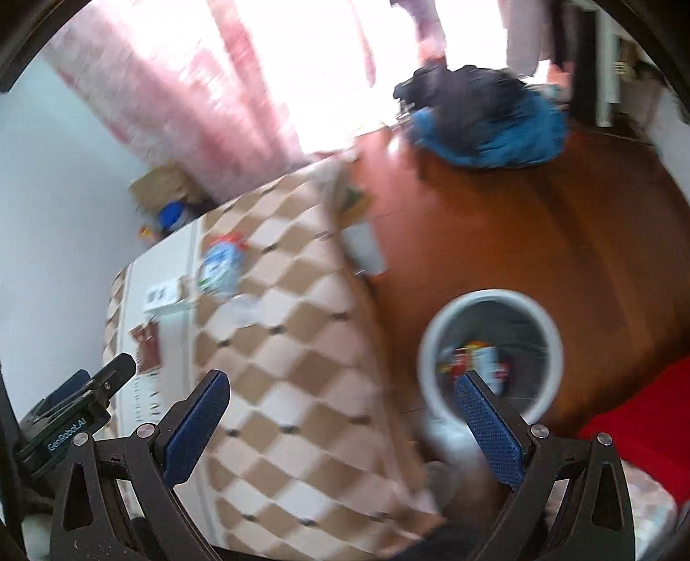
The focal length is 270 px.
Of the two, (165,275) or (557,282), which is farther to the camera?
(557,282)

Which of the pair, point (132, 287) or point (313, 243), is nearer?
point (313, 243)

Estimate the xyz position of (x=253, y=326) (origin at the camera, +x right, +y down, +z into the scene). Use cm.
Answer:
(-11.7, 5.8, 32.8)

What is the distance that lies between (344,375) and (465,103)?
0.801m

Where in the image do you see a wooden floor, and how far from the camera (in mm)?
(542,225), 687 mm

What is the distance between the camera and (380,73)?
74.2cm

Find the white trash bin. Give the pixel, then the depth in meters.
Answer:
(493, 348), 0.525 meters

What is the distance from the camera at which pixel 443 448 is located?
54.4cm

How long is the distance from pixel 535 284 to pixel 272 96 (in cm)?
96.2

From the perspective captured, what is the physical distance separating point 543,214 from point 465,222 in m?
0.295

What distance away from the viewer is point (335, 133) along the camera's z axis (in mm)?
886

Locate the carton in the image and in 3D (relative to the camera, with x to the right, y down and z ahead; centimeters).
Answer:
(163, 295), at (-29.2, 2.0, 36.5)

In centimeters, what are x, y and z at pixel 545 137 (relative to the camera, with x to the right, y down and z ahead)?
(65.1, -47.8, 60.5)

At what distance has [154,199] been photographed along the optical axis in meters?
0.927

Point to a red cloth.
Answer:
[642,431]

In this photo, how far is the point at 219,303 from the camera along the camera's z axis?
360 mm

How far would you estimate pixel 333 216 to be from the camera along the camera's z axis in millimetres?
444

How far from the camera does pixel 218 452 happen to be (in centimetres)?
27.1

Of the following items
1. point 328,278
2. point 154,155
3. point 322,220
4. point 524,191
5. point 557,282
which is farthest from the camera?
point 154,155

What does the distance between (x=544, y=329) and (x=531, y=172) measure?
0.722 m

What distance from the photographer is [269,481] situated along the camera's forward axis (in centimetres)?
24.1
